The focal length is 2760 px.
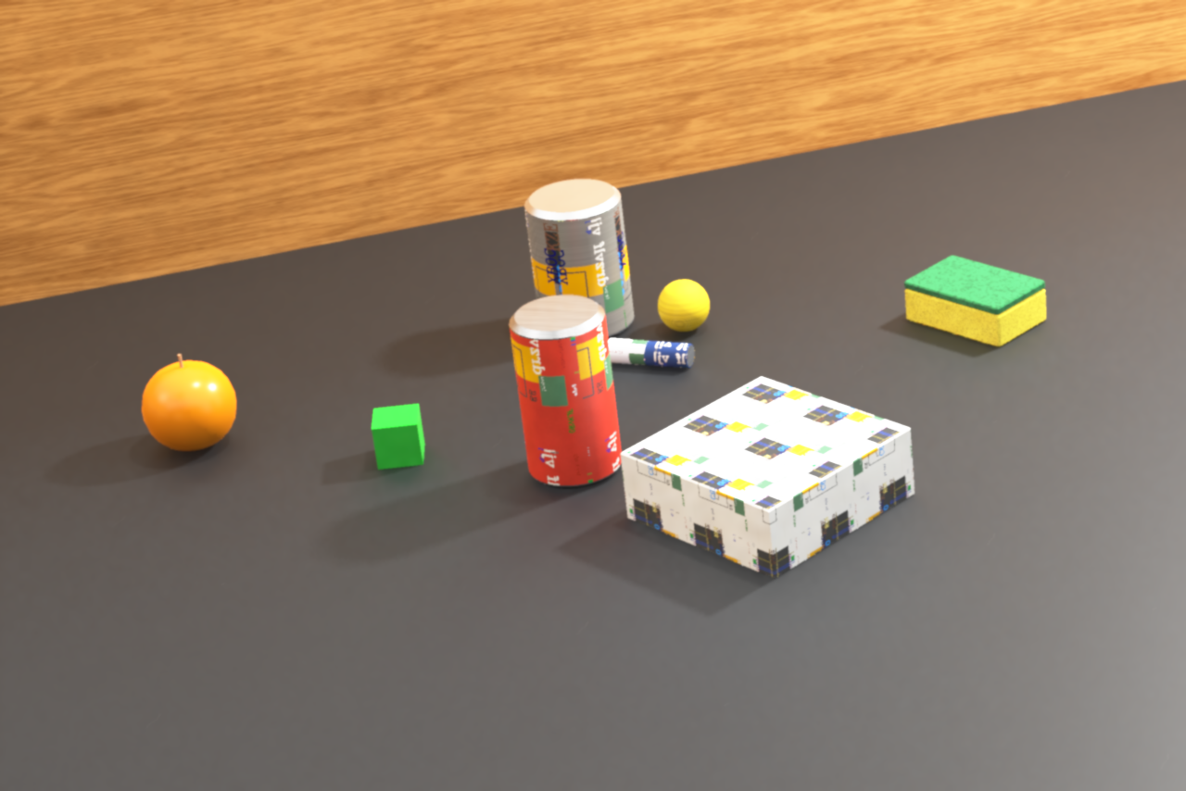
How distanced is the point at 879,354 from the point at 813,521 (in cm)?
29.7

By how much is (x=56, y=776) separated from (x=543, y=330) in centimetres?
44.9

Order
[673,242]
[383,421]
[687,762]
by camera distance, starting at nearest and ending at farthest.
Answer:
1. [687,762]
2. [383,421]
3. [673,242]

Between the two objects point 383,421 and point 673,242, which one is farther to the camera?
point 673,242

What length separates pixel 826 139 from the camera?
246.4cm

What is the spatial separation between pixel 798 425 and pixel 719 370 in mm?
212

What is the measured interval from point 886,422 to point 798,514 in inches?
4.35

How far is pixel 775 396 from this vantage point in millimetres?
1901

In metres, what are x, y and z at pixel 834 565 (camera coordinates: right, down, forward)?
(0.156, 0.110, 1.788)

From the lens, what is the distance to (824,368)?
2.05m

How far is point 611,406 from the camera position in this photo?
6.273ft

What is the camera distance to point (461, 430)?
6.630ft

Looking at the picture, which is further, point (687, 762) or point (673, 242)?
point (673, 242)

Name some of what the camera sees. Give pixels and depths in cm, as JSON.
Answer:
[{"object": "can", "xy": [566, 391], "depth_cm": 188.3}, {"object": "block", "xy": [397, 436], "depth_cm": 196.8}]

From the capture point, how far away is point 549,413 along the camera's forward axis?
1.89 metres

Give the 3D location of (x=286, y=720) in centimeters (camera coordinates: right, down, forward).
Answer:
(-18.8, 19.9, 169.3)

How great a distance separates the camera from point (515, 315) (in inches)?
74.66

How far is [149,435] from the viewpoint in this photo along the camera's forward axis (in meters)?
2.07
